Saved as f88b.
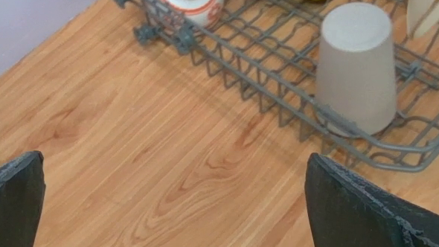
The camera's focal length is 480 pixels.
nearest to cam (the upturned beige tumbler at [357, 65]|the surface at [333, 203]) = the surface at [333, 203]
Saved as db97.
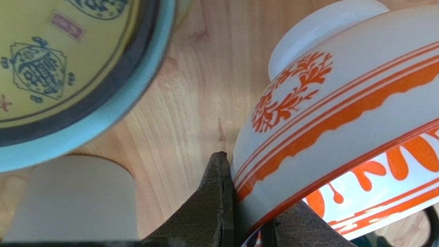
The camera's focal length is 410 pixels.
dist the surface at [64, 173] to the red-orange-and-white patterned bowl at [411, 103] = 199mm
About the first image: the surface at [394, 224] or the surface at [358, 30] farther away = the surface at [358, 30]
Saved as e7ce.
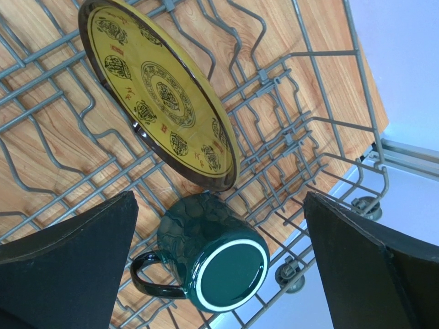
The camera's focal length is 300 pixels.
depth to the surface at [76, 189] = 267mm
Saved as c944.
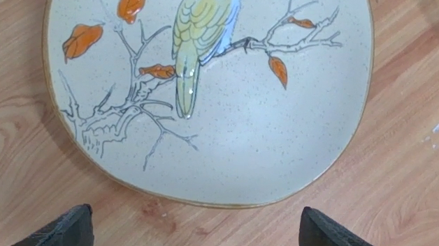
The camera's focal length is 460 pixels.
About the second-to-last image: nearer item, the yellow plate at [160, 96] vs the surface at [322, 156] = the yellow plate at [160, 96]
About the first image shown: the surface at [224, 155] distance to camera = 546mm
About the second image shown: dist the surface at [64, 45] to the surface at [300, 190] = 96mm
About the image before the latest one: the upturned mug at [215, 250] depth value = 236mm
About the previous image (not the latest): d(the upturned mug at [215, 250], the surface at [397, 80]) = 318mm
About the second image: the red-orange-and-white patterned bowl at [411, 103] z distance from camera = 76mm
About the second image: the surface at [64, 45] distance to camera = 138mm
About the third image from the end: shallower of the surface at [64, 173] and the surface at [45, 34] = the surface at [45, 34]
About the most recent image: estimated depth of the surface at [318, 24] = 303mm
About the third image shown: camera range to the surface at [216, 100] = 166mm
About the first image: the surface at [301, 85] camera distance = 589mm
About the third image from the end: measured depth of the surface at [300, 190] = 83mm
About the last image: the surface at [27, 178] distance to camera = 264mm
